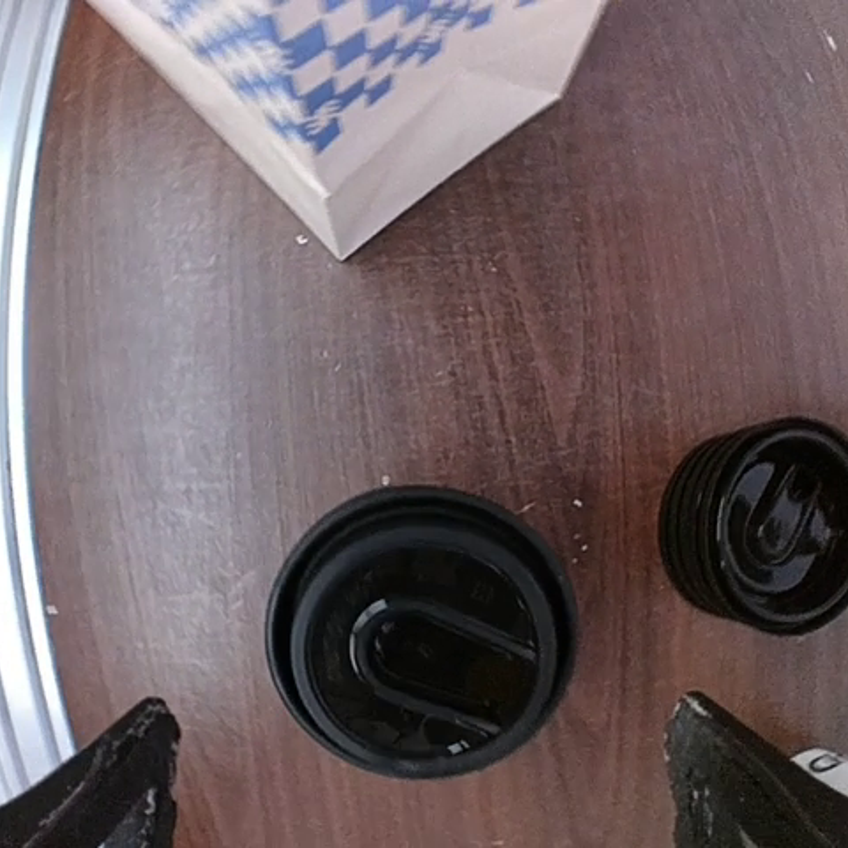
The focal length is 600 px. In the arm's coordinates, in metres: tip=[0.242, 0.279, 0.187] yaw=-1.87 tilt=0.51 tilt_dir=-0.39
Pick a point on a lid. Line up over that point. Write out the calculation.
Lid: pixel (424, 610)
Going straight down, the gripper lands at: (412, 644)
Offset right in the picture ≈ 0.003 m
Offset up in the picture ≈ 0.010 m
Picture right, in the arm's axes = (cos(yaw), sin(yaw)) = (cos(-1.87), sin(-1.87)) = (-0.295, -0.956)
Picture up, in the arm's axes = (-sin(yaw), cos(yaw)) = (0.956, -0.295)
Move = offset right · picture right + offset up · picture up = 0.003 · (-0.295, -0.956) + 0.010 · (0.956, -0.295) = (0.009, -0.006) m
Target = tip + move = (0.242, 0.279) + (0.009, -0.006) = (0.251, 0.273) m
Distance to move = √(0.009² + (-0.006)²) = 0.011 m
Lined up before moving (within 0.02 m)? 0.011 < 0.02, so yes
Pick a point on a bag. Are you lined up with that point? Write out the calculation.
Bag: pixel (354, 101)
Going straight down, the gripper lands at: (412, 644)
Offset right in the picture ≈ -0.015 m
Offset up in the picture ≈ 0.157 m
Picture right, in the arm's axes = (cos(yaw), sin(yaw)) = (cos(-1.87), sin(-1.87)) = (-0.295, -0.956)
Picture up, in the arm's axes = (-sin(yaw), cos(yaw)) = (0.956, -0.295)
Move = offset right · picture right + offset up · picture up = -0.015 · (-0.295, -0.956) + 0.157 · (0.956, -0.295) = (0.155, -0.032) m
Target = tip + move = (0.242, 0.279) + (0.155, -0.032) = (0.397, 0.247) m
Distance to move = √(0.155² + (-0.032)²) = 0.158 m
Lined up (within 0.02 m)? 0.158 ≥ 0.02, so no
